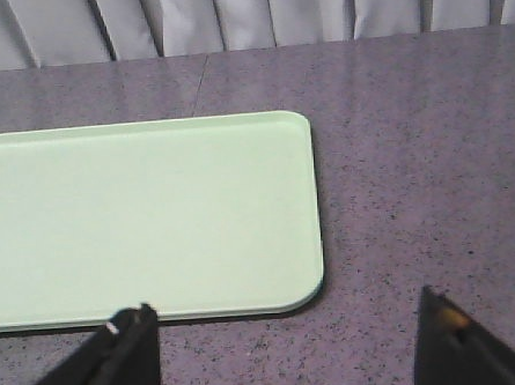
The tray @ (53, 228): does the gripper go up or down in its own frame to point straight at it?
Down.
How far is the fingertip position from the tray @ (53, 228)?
16.0 in.
